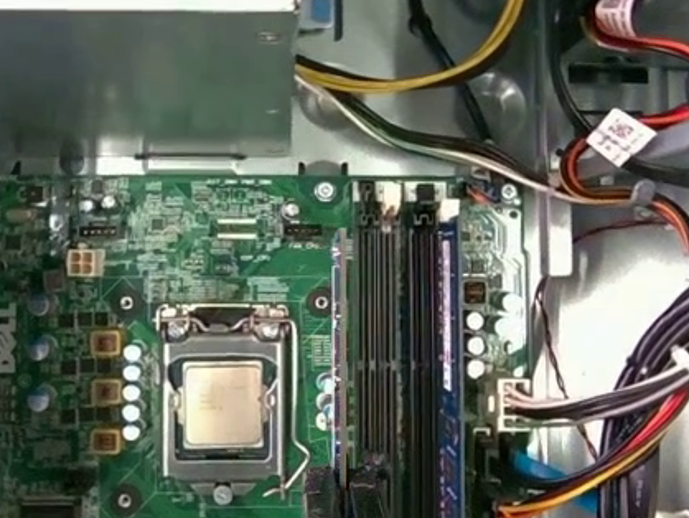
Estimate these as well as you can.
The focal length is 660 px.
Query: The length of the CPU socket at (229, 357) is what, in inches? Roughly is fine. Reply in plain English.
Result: The actual length of the CPU socket at (229, 357) is close to 3 inches.
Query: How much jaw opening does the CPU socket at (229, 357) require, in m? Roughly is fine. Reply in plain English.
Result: The real width of the CPU socket at (229, 357) is roughly 0.05 meters.
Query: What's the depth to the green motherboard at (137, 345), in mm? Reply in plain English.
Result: The estimated depth of the green motherboard at (137, 345) from the camera is 245 millimeters.
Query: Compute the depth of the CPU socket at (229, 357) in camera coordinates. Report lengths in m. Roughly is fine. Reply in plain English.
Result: The CPU socket at (229, 357) lies at roughly 0.25 meters from the camera.
